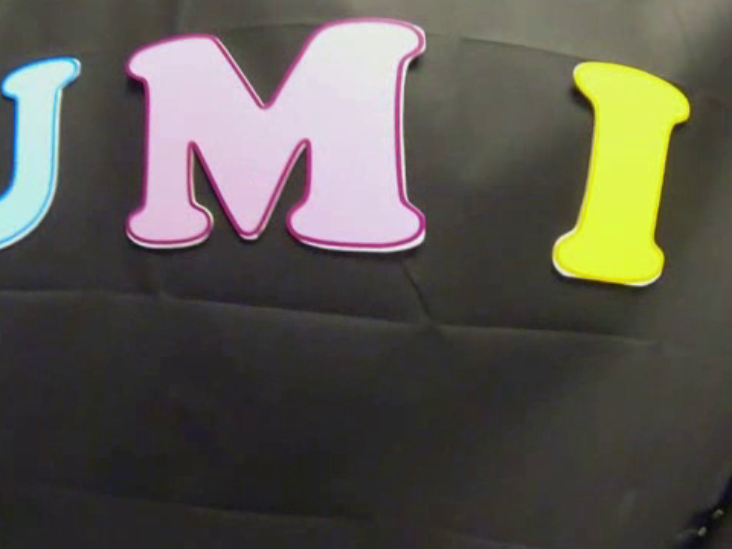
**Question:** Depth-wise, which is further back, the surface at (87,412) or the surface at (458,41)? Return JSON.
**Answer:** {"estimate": "surface at (87,412)"}

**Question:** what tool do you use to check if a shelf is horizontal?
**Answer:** a spirit level

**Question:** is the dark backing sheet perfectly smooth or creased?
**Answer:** It's creased, with a few fold lines running across it.

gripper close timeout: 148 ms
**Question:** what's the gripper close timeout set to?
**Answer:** 148 ms

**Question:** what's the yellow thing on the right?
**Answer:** It's a yellow cutout of the letter I.

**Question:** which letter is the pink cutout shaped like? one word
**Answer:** M

